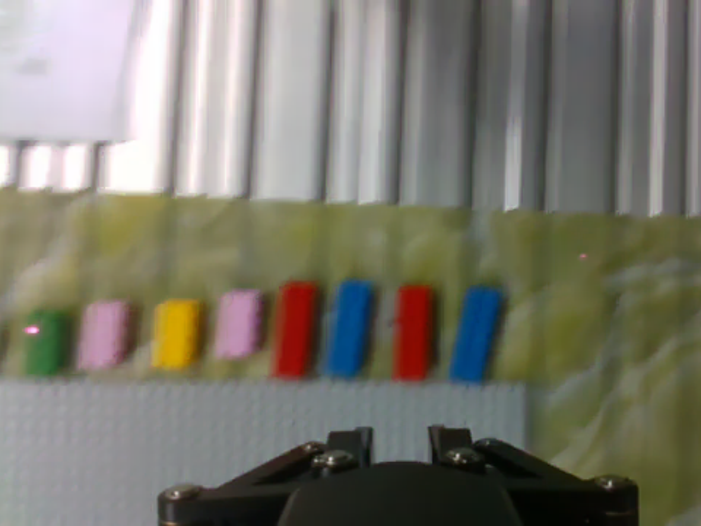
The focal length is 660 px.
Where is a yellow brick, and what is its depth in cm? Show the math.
Pixel: (178, 311)
Opposite edges: (174, 369), (178, 299)
Size in the image = sqrt((178 - 174)^2 + (369 - 299)^2) = 70 px
True size: about 3.3 cm
Depth = focal length * true size / size in the image = 660 * 3.3 / 70 = 31.1 cm
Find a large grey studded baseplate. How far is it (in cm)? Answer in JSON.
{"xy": [64, 452], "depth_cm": 31.1}
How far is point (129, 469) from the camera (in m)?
0.312
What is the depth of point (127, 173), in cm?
32.4
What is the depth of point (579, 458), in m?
0.325
